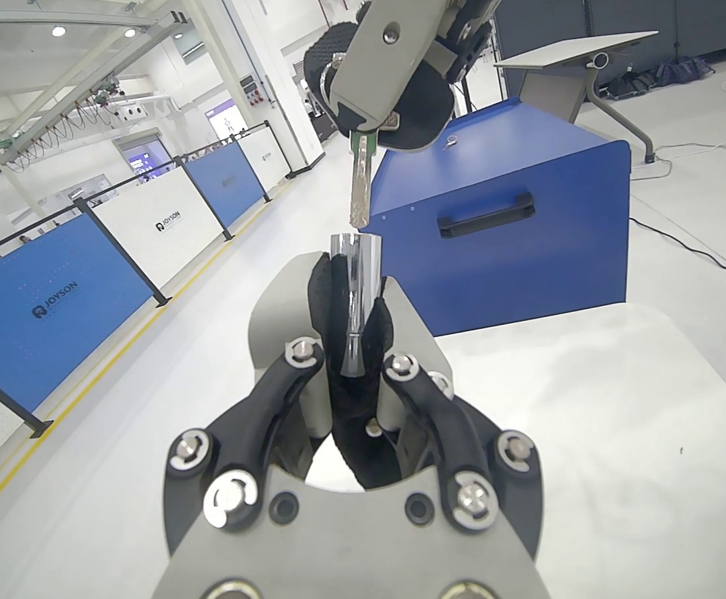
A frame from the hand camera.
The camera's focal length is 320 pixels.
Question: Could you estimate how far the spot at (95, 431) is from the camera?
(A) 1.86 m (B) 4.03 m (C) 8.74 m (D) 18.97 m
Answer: (A)

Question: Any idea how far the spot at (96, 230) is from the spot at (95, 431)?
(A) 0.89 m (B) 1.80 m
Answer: (B)

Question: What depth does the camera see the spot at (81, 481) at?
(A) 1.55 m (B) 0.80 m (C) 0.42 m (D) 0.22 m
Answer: (A)

